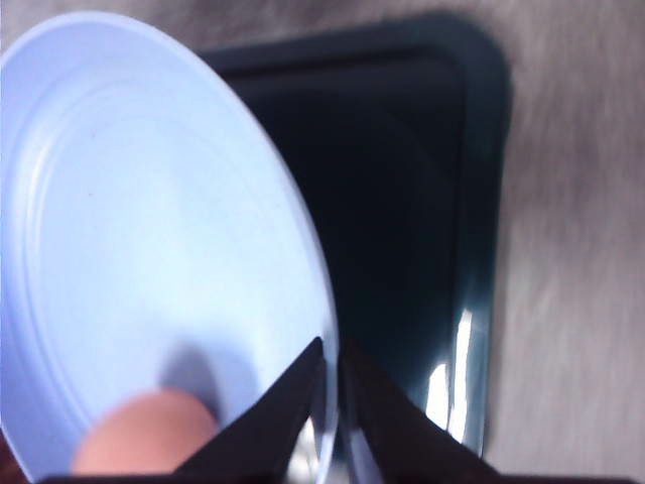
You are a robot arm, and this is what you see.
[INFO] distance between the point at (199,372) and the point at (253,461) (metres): 0.11
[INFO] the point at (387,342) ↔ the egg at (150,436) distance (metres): 0.09
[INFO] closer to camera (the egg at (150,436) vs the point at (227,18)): egg at (150,436)
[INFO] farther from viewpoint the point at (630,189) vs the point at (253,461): point at (630,189)
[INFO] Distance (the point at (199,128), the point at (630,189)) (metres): 0.13
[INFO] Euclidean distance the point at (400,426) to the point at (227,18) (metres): 0.17
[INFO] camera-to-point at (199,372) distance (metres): 0.17
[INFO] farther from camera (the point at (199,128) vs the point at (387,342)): point at (387,342)
